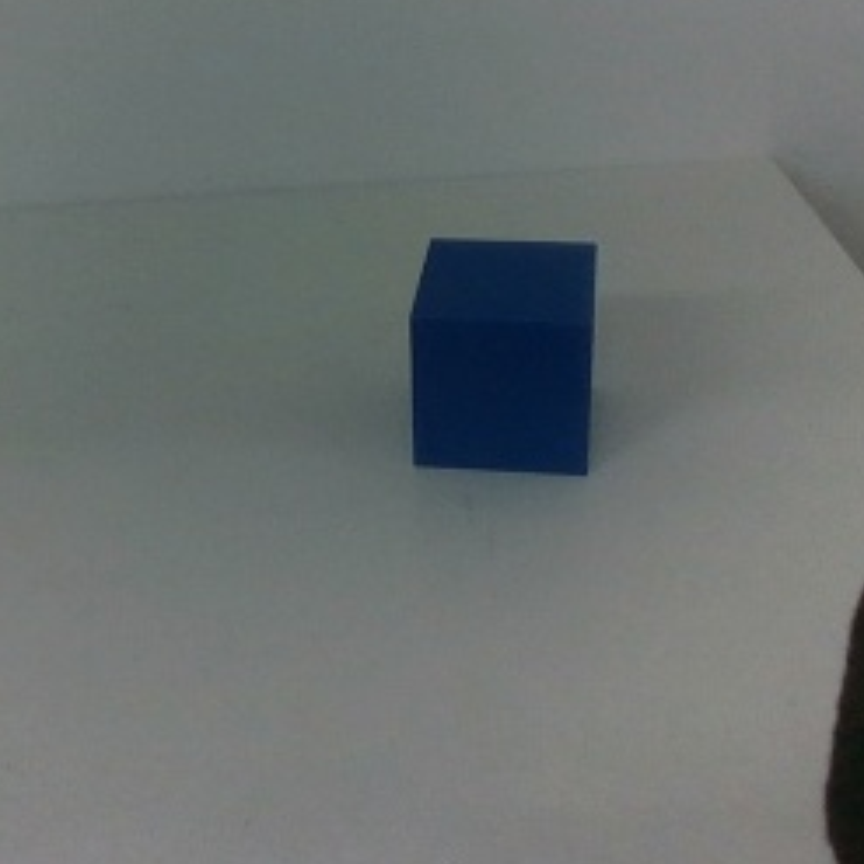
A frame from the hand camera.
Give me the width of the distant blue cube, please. Approximately 0.050 m.
